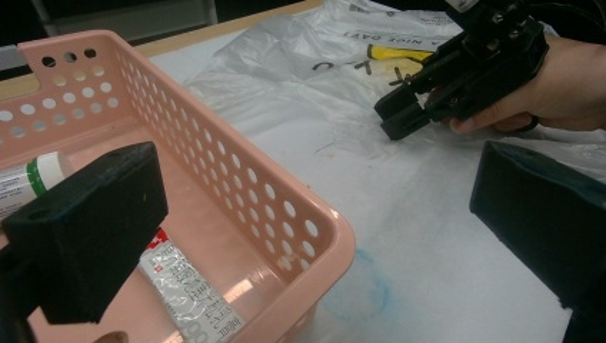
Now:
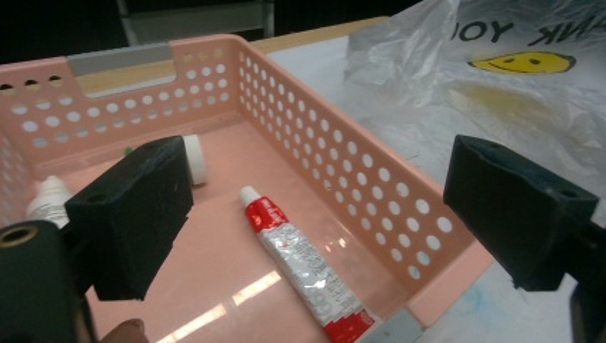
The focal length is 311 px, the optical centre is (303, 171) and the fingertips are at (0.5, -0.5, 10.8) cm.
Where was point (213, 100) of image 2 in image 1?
[99, 108]
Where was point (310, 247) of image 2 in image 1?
[189, 268]
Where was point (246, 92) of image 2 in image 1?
[133, 95]
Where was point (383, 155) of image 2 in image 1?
[246, 154]
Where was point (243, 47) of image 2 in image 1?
[115, 45]
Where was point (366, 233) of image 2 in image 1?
[258, 241]
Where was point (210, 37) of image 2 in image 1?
[75, 35]
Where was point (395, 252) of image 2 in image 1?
[284, 260]
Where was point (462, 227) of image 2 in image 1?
[325, 231]
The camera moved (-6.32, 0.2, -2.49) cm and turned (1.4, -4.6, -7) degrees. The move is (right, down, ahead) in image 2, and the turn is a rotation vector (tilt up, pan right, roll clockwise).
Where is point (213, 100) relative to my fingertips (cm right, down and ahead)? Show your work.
Match in image 1: (99, 108)
Lens distortion: small
With the camera's turn undone = (99, 108) rotated by (-1.4, 4.6, 7) degrees = (142, 97)
Disparity in x = 142 - 213 = -71 px
Pixels from centre = 142 - 303 = -161 px
Depth = (focal length * move right - pixels from centre * move ahead) / disparity = (311 * (-6.32) - (-161) * (-2.49)) / (-71) = (-1965.52 - 400.89) / (-71) = -2366.41 / (-71) = 33.3 cm
Right of the camera = (x - centre x) * depth / focal length = (213 - 303) * 33.3 / 311 = -9.6 cm
Down from the camera = (y - centre y) * depth / focal length = (100 - 171) * 33.3 / 311 = -7.6 cm
Offset = (right, down, depth) - fingertips = (-9.6, -7.6, 33.3) - (0.5, -0.5, 10.8) = (-10.1, -7.1, 22.5) cm
Between the fingers? no
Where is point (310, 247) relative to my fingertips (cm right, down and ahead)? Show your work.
Match in image 1: (189, 268)
Lens distortion: small
With the camera's turn undone = (189, 268) rotated by (-1.4, 4.6, 7) degrees = (205, 261)
Disparity in x = 205 - 310 = -105 px
Pixels from centre = 205 - 303 = -98 px
Depth = (focal length * move right - pixels from centre * move ahead) / disparity = (311 * (-6.32) - (-98) * (-2.49)) / (-105) = (-1965.52 - 244.02) / (-105) = -2209.54 / (-105) = 21.0 cm
Right of the camera = (x - centre x) * depth / focal length = (310 - 303) * 21.0 / 311 = 0.5 cm
Down from the camera = (y - centre y) * depth / focal length = (247 - 171) * 21.0 / 311 = 5.1 cm
Offset = (right, down, depth) - fingertips = (0.5, 5.1, 21.0) - (0.5, -0.5, 10.8) = (0.0, 5.6, 10.2) cm
Between the fingers? no
